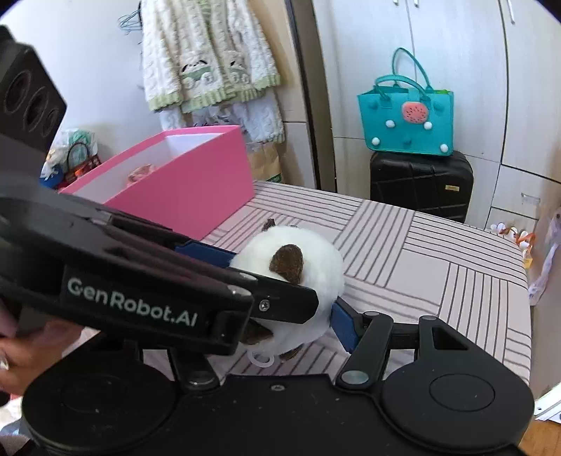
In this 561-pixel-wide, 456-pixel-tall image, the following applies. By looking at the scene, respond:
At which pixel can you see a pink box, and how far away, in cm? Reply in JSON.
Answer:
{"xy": [182, 175], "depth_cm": 26.8}

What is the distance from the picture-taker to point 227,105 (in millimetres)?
1224

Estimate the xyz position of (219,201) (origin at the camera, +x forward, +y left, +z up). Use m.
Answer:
(0.327, 0.073, 0.054)

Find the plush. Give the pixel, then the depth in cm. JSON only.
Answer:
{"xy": [298, 270], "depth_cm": 12.0}

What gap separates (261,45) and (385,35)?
0.511 meters

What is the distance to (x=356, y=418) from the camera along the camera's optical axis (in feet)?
0.137

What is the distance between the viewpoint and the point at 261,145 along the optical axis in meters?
1.172

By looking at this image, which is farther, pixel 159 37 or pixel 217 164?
pixel 159 37

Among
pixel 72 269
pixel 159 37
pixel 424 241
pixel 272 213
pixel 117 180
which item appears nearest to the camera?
pixel 72 269

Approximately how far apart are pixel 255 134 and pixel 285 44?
0.477 metres

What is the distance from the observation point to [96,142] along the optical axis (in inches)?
40.76

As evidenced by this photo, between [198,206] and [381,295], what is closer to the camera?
[381,295]

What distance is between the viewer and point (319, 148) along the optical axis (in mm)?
1270

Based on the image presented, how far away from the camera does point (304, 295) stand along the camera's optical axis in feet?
0.374

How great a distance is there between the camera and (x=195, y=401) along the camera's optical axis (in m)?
0.048

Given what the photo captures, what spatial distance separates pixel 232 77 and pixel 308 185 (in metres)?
0.696

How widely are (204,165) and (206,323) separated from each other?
0.259 m

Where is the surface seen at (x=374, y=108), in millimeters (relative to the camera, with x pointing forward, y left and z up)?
(681, -299, 411)

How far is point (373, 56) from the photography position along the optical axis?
0.705 m
